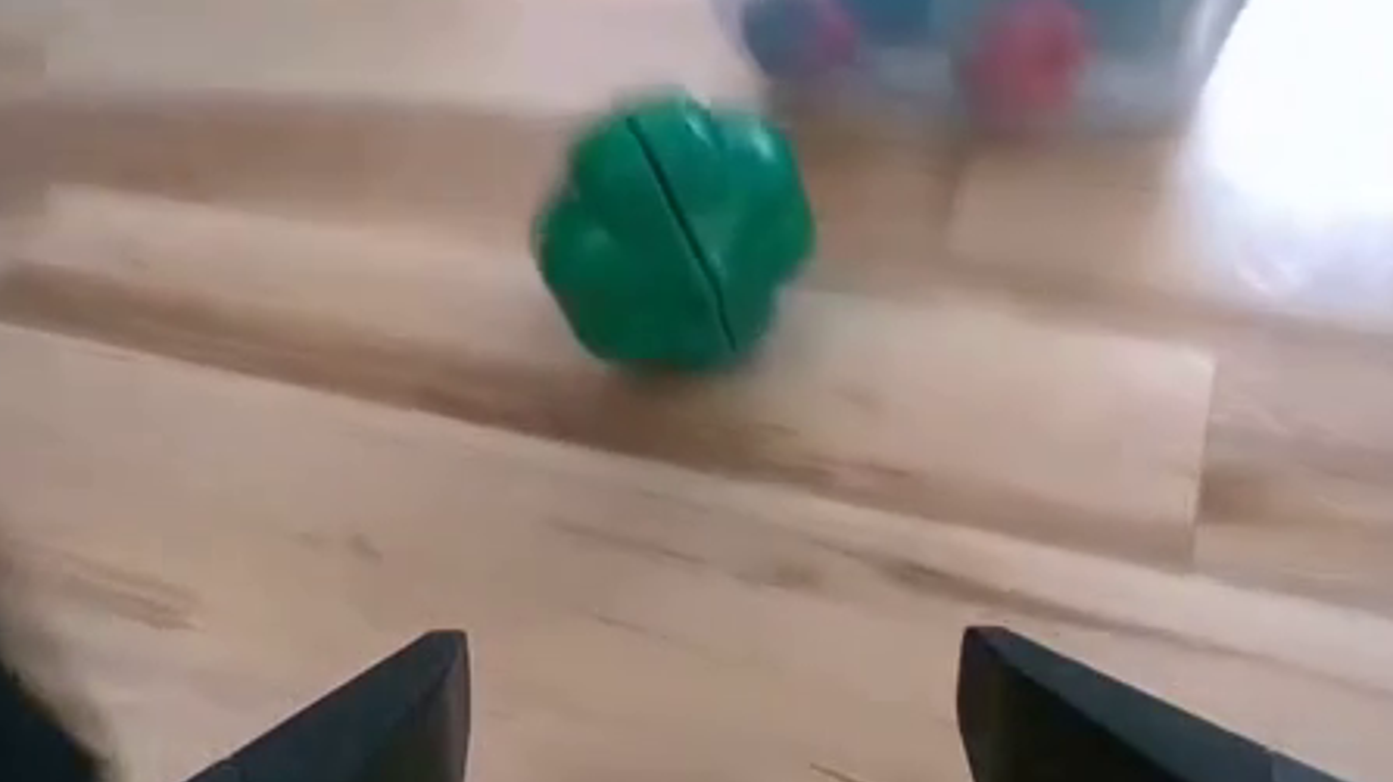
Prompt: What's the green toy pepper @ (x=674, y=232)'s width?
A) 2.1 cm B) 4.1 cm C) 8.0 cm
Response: B

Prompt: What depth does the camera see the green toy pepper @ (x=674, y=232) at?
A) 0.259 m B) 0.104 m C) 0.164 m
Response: C

